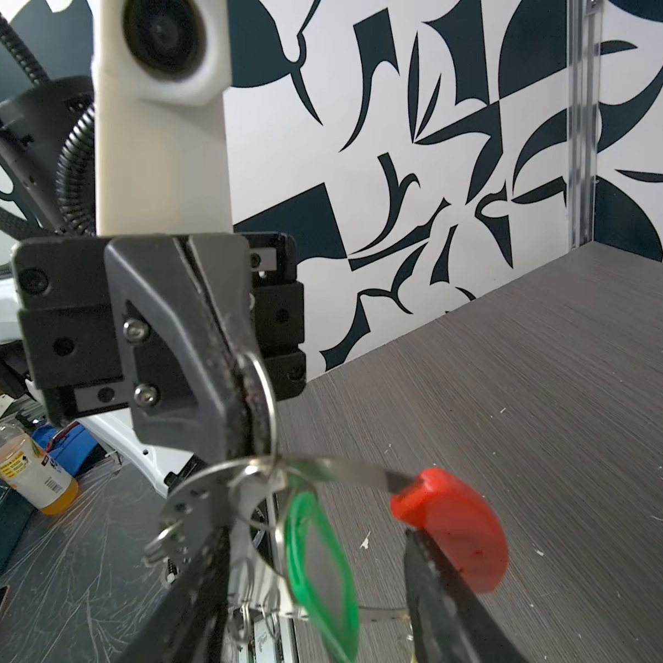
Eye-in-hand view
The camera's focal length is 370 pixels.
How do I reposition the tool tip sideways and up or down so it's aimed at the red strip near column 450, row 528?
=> The lateral and vertical move bringing the gripper in line with the red strip near column 450, row 528 is 3.4 cm to the right and 0.6 cm up.
